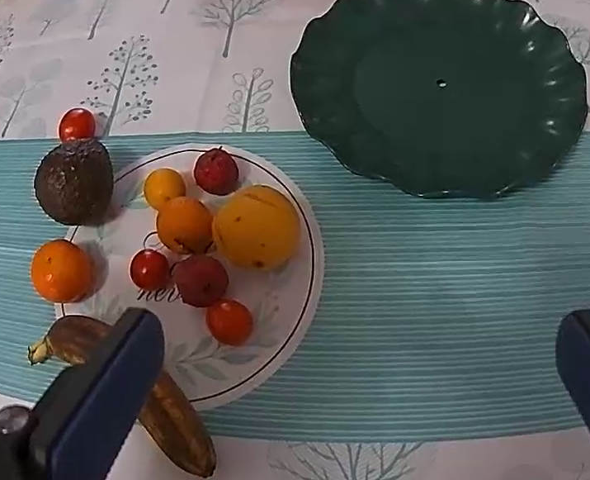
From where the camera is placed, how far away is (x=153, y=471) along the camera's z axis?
0.291m

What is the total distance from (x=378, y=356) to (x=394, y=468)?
0.236ft

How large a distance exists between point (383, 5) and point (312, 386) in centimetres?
33.4

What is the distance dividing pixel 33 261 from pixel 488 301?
0.317 meters

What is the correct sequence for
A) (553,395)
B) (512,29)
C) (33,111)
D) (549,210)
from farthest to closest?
(33,111) > (512,29) > (549,210) > (553,395)

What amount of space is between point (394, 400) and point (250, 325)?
0.326 ft

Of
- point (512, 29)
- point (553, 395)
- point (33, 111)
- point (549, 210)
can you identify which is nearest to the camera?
point (553, 395)

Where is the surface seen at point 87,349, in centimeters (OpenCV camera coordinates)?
(-13.3, 7.3, 30.0)

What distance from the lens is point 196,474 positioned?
27.2cm

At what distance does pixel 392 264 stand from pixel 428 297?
0.033 meters

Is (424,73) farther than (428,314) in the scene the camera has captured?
Yes

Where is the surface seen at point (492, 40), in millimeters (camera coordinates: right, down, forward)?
(173, -174, 395)

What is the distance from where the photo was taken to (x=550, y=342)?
292 millimetres

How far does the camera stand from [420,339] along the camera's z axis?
30.8 centimetres

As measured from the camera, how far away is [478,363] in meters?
0.295

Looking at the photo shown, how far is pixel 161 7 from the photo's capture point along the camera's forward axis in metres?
0.490

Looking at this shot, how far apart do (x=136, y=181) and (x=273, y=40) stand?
182 mm

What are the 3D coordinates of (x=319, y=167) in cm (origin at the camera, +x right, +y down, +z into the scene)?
(1.8, -5.4, 37.4)

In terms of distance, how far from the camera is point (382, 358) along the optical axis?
0.307 m

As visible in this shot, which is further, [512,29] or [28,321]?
[512,29]

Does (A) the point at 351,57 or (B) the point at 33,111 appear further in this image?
(B) the point at 33,111

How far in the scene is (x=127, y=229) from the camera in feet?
1.220

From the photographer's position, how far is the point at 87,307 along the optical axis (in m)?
0.348
